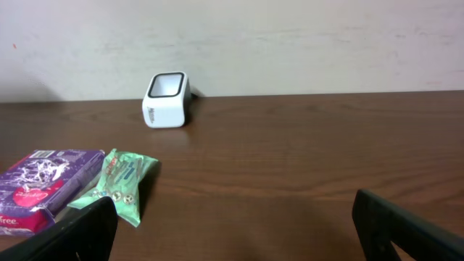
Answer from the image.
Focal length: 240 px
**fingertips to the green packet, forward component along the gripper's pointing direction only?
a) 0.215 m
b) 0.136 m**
a)

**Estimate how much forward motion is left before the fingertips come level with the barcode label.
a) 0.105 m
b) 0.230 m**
b)

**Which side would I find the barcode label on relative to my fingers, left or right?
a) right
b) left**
b)

